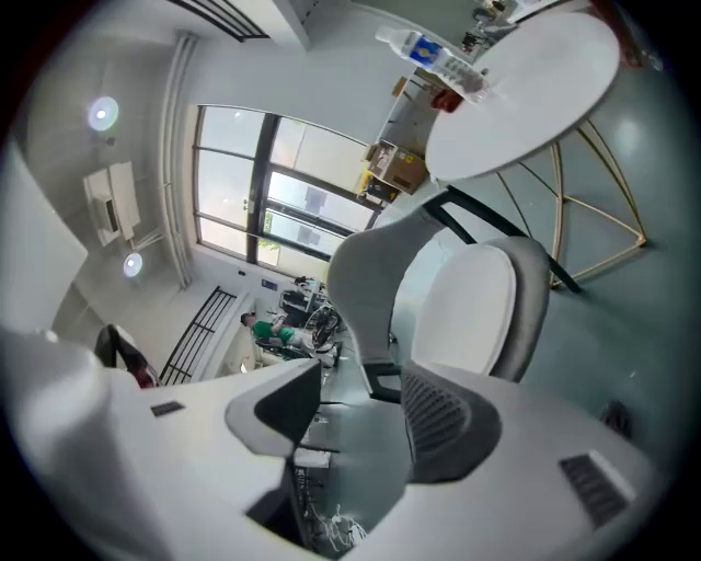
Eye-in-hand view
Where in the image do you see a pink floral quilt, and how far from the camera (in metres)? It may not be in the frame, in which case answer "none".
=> none
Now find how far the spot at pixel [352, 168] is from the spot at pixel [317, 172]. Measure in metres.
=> About 0.64 meters
